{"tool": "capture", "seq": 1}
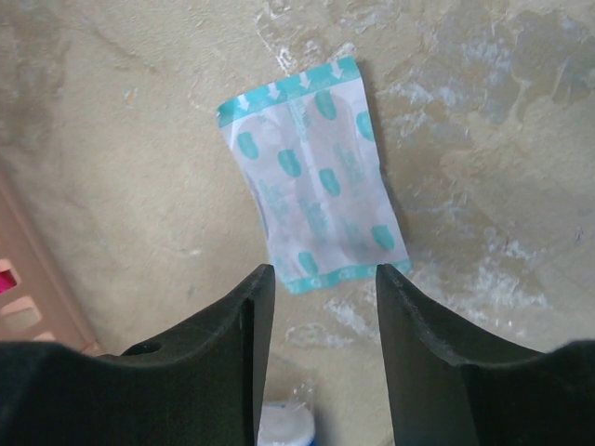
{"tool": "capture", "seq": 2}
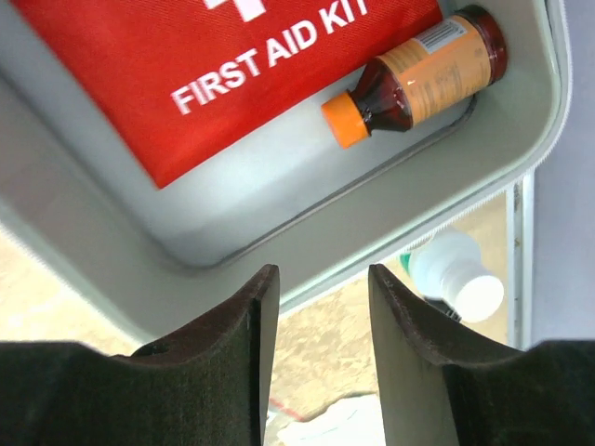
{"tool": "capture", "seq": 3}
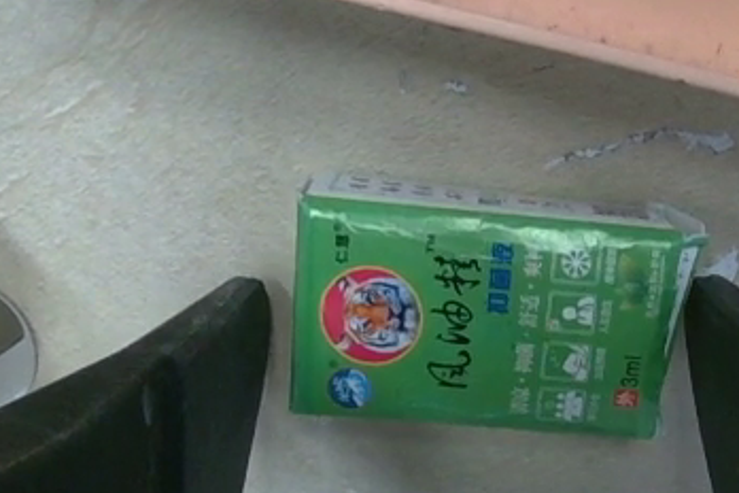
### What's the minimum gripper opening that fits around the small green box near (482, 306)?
The small green box near (482, 306): about 3.4 centimeters.

